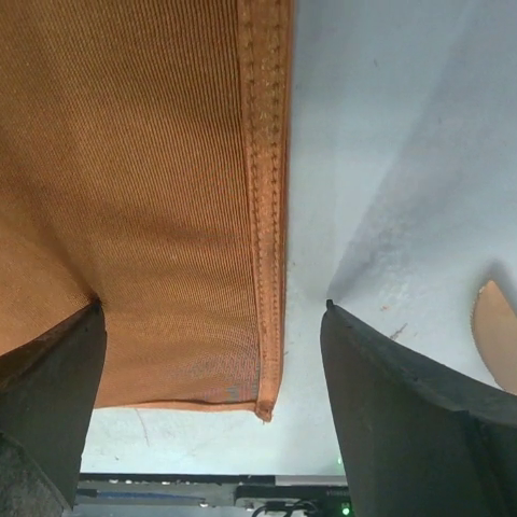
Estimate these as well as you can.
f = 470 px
**Question:** How should I move, left or right, to get my gripper in line with the knife? Answer in JSON.
**Answer:** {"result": "right"}

